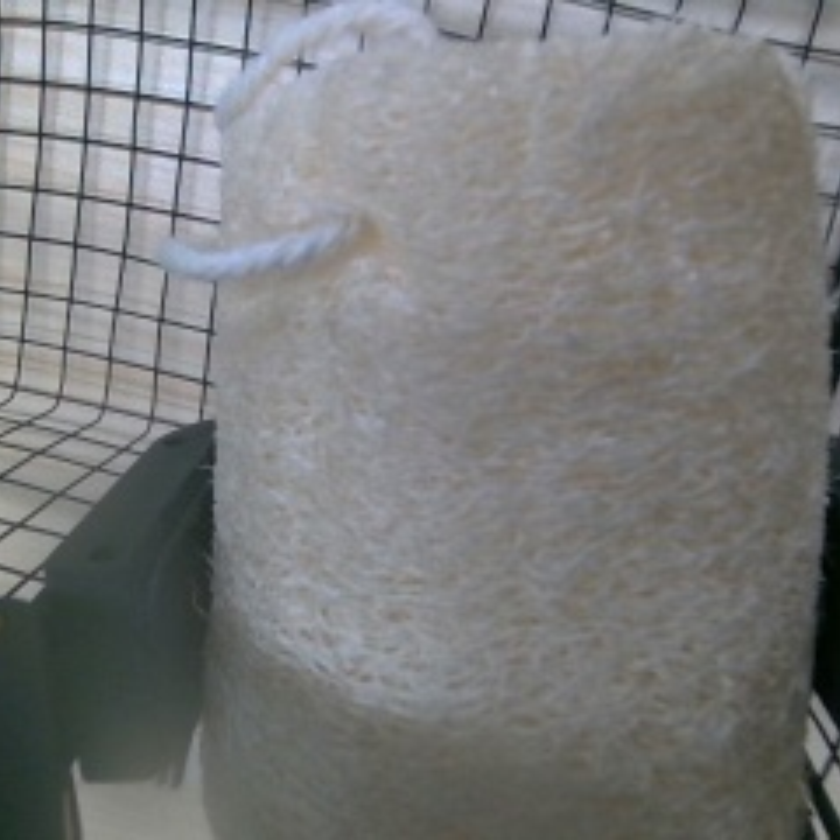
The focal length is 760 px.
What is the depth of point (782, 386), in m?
0.06
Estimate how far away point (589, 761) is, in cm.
6.5
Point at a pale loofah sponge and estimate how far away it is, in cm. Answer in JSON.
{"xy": [523, 386], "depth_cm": 6.1}
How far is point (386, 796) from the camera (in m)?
0.07
